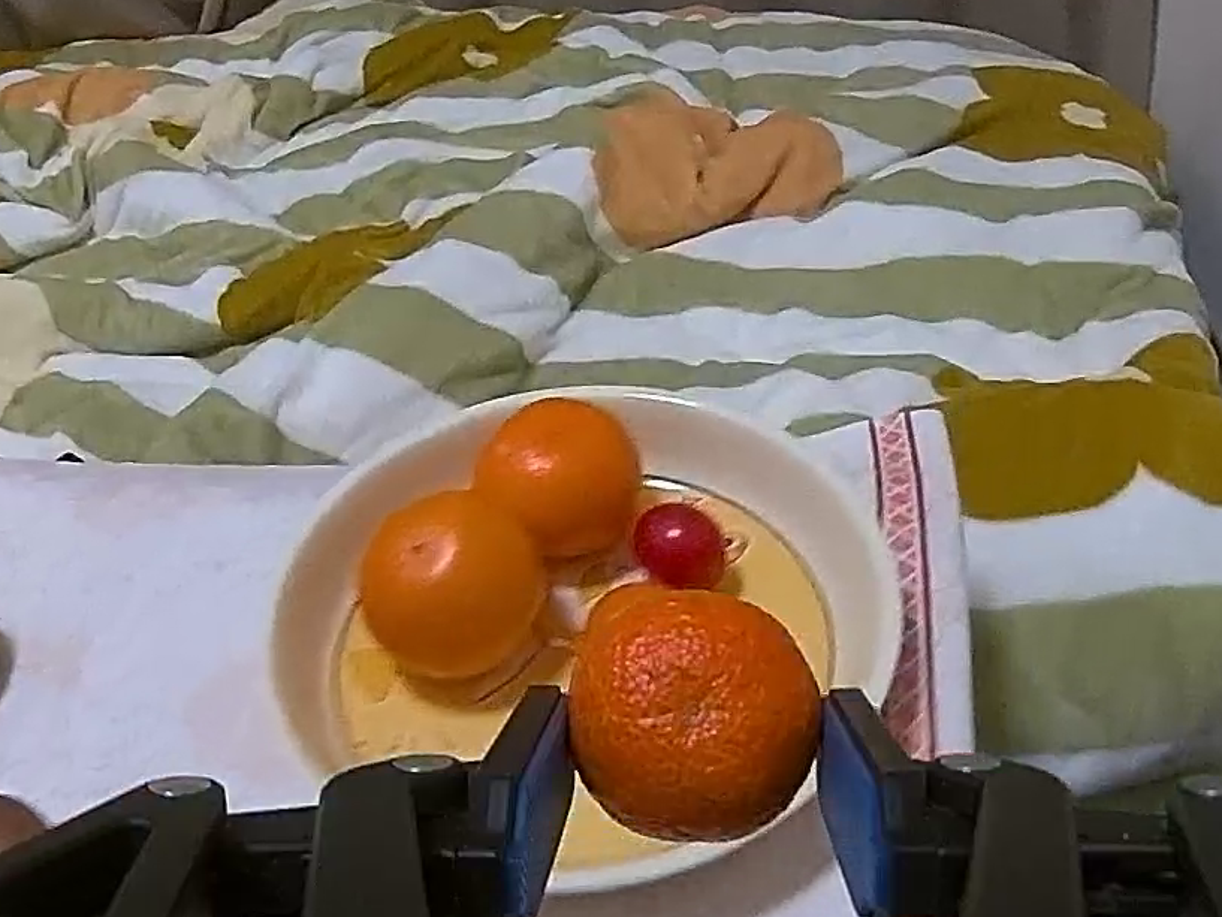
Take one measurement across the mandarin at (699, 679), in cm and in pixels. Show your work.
Physical span: about 3.2 cm
Endpoints: (667, 840), (717, 592)
Span in the image = sqrt((717 - 667)^2 + (840 - 592)^2) = 253 px
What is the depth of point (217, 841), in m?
0.088
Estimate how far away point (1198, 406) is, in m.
0.560
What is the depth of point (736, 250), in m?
0.887
